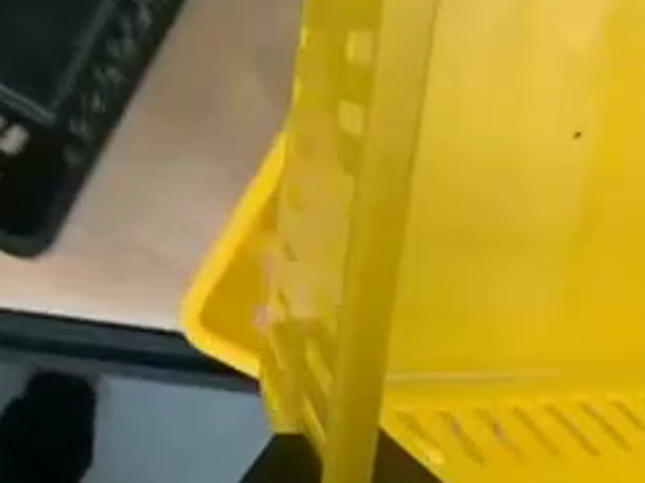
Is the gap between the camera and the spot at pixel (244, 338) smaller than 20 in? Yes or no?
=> Yes
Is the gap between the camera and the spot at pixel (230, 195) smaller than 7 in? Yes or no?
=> No
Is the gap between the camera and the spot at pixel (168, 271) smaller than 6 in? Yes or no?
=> No
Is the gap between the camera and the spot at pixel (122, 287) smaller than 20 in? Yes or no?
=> Yes
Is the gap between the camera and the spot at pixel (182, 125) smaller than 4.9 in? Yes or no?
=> No
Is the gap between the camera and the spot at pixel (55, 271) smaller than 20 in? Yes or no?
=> Yes
